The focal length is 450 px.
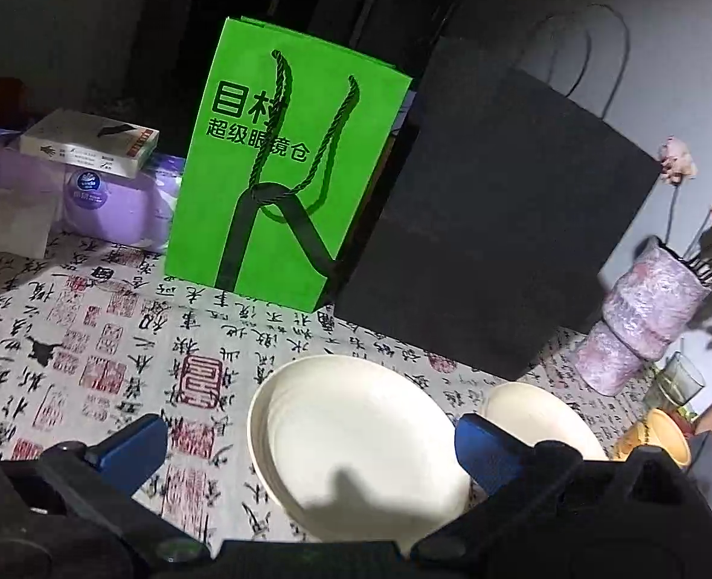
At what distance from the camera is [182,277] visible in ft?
1.519

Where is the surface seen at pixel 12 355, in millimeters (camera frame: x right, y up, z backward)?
(-286, -54, -295)

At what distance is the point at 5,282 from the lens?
34.7 cm

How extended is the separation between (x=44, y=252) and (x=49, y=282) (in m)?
0.037

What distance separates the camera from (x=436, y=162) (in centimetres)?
42.7

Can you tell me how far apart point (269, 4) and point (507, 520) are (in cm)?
455.4

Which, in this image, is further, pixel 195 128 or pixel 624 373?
pixel 624 373

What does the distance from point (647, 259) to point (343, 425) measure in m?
0.513

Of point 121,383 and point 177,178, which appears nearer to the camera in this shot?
point 121,383

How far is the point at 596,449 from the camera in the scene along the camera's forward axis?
1.569ft

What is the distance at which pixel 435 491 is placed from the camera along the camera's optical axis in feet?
1.231

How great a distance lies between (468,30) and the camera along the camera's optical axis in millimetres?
2360

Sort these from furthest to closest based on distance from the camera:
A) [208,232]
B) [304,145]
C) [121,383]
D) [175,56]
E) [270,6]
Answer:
[270,6], [175,56], [208,232], [304,145], [121,383]

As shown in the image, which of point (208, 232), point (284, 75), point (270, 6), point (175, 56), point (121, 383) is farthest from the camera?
point (270, 6)

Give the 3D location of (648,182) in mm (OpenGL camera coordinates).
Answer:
(323, 118, -410)

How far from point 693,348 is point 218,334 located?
3.175 feet

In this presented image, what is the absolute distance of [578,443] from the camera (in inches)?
19.35

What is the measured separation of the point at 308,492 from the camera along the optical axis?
1.076ft

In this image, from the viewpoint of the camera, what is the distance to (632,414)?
25.03 inches

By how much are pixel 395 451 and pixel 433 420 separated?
4.8 centimetres

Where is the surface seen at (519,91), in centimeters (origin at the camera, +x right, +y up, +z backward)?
(16.1, 19.1, -38.8)

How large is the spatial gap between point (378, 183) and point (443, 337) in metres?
0.197
